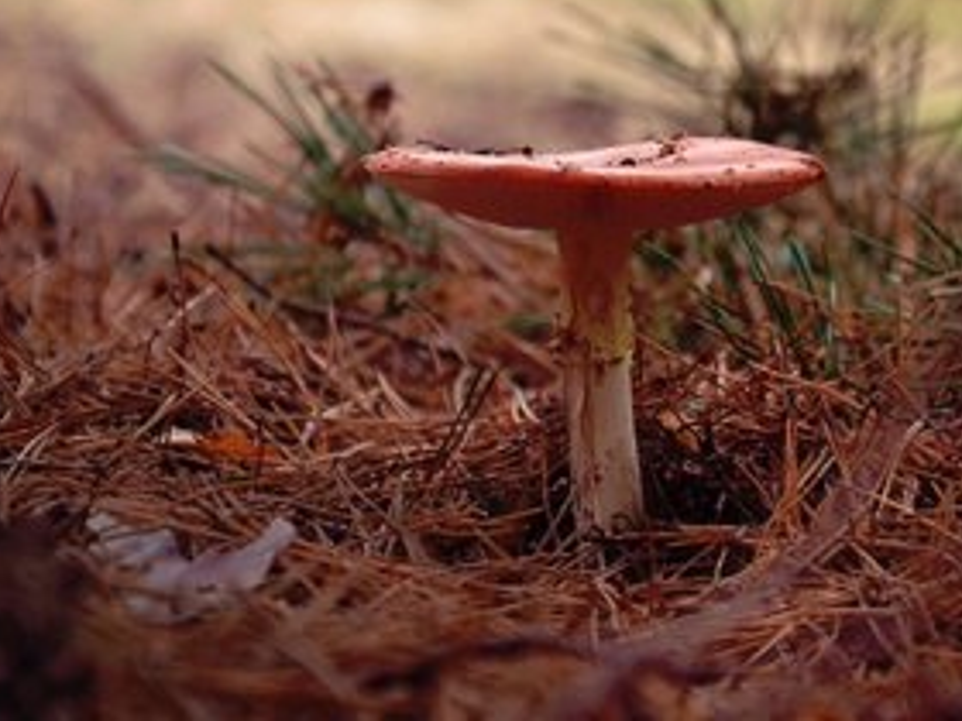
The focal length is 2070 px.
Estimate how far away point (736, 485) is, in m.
0.656
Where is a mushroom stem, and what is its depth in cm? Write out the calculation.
Position in the image: (599, 375)
Edge pixels: (589, 228), (606, 530)
Span in pixels = sqrt((606 - 589)^2 + (530 - 228)^2) = 302 px
Real span ≈ 9.2 cm
Distance from the camera = focal length * real span / span in pixels = 2070 * 9.2 / 302 = 63.1 cm
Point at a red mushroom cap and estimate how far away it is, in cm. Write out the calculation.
Position in the image: (602, 183)
Edge pixels: (376, 176), (822, 173)
Span in pixels = sqrt((822 - 376)^2 + (176 - 173)^2) = 446 px
Real span ≈ 12.8 cm
Distance from the camera = focal length * real span / span in pixels = 2070 * 12.8 / 446 = 59.4 cm
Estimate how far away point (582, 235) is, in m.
0.630
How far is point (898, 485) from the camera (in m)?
0.650
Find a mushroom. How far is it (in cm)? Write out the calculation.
Position in the image: (599, 262)
Edge pixels: (599, 149), (599, 527)
Span in pixels = 527 - 149 = 378 px
Real span ≈ 11.2 cm
Distance from the camera = focal length * real span / span in pixels = 2070 * 11.2 / 378 = 61.3 cm
